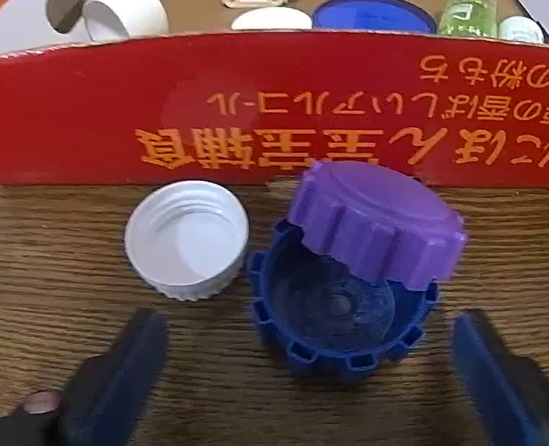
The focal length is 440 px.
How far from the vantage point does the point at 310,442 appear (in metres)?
0.11

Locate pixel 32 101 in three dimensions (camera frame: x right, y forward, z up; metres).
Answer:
(-0.085, 0.132, 0.040)

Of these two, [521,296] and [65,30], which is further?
[65,30]

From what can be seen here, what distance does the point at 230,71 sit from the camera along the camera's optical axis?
0.393 feet

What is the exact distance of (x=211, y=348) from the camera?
0.13m

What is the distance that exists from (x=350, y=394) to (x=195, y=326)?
5.2 centimetres

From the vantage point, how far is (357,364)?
0.11 metres

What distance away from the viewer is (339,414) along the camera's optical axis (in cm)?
11.7

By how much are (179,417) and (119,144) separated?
0.09 meters

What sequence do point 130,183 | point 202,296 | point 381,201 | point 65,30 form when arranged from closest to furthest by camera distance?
point 381,201
point 202,296
point 130,183
point 65,30

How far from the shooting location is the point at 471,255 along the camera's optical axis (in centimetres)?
14.4

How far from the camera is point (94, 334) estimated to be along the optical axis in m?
0.14

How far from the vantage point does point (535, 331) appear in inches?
4.90

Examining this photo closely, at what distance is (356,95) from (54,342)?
12.8 cm

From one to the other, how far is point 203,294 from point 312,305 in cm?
3.5

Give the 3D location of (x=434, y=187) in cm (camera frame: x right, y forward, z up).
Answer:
(6.2, 16.1, 1.3)

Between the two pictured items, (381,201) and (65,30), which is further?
(65,30)

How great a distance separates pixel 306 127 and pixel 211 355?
0.254ft

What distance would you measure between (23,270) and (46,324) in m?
0.03

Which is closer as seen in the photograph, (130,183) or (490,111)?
(490,111)

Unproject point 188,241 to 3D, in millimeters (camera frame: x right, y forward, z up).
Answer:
(-28, 139, -6)

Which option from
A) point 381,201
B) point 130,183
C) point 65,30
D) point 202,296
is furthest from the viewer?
point 65,30

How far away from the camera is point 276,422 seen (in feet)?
0.39
